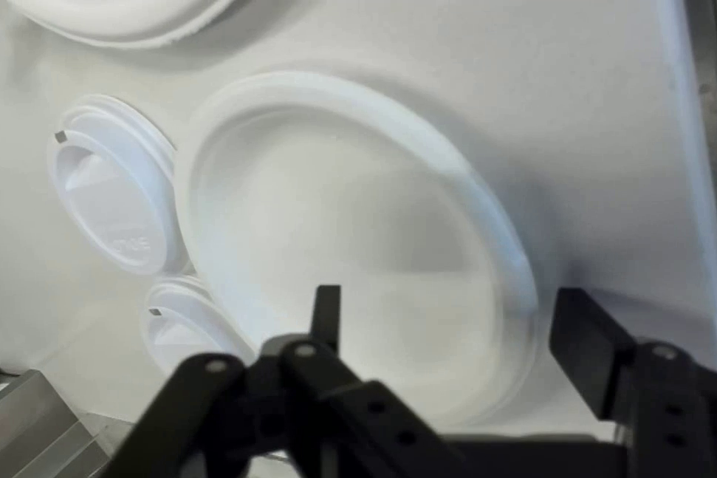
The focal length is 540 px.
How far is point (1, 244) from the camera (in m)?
0.395
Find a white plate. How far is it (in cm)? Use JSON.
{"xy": [331, 194], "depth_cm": 19.1}
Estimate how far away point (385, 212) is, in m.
0.183
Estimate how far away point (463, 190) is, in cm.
16.1
